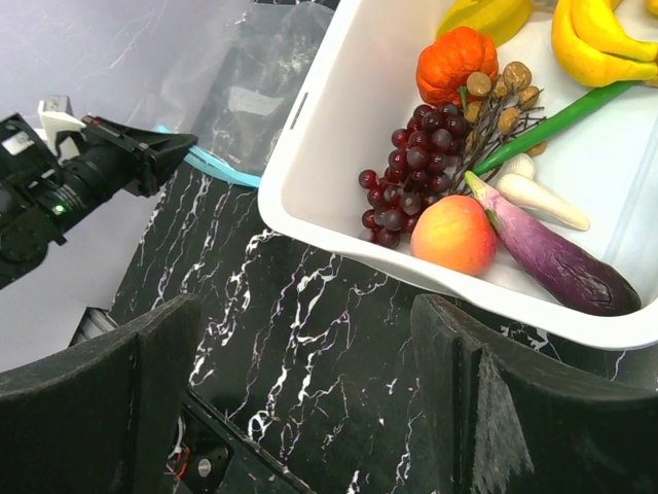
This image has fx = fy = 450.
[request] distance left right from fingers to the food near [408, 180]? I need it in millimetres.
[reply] My estimate is 92 millimetres to the right.
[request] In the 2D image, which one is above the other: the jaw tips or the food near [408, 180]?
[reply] The food near [408, 180] appears above the jaw tips in the 2D image.
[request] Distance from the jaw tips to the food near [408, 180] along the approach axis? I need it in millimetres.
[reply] Approx. 255 millimetres.
